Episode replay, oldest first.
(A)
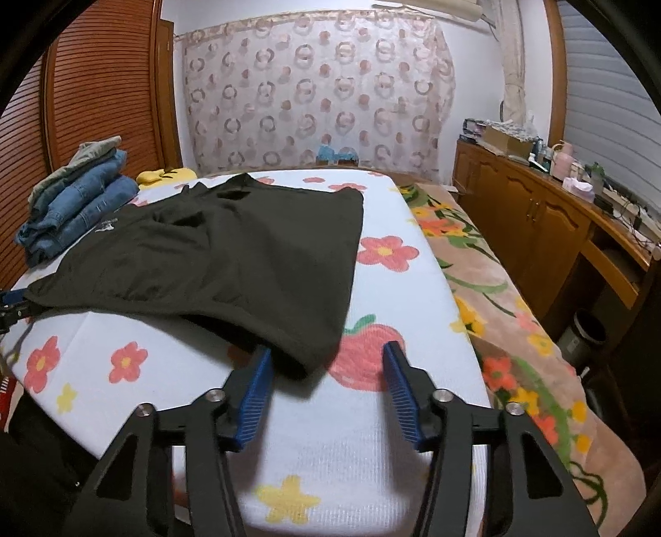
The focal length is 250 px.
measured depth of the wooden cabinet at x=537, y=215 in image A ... 0.99m
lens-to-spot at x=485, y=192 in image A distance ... 1.45m
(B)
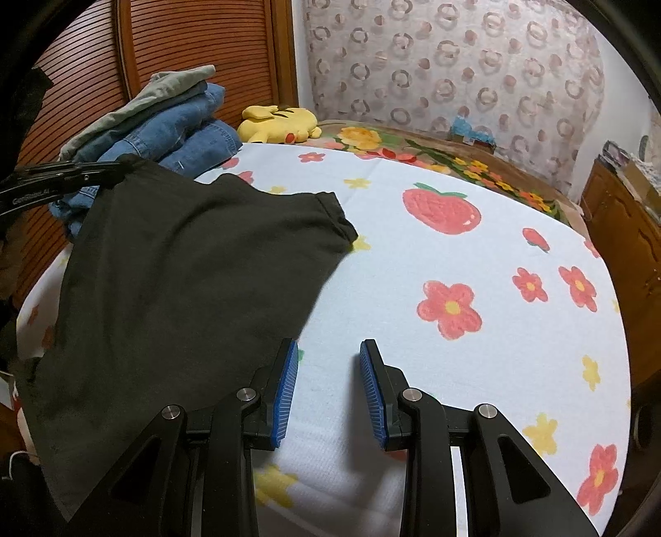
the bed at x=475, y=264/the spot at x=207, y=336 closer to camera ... The spot at x=207, y=336
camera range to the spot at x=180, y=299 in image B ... 0.14m
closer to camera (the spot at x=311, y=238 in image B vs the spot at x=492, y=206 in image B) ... The spot at x=311, y=238 in image B
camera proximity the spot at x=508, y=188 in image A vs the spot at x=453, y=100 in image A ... The spot at x=508, y=188 in image A
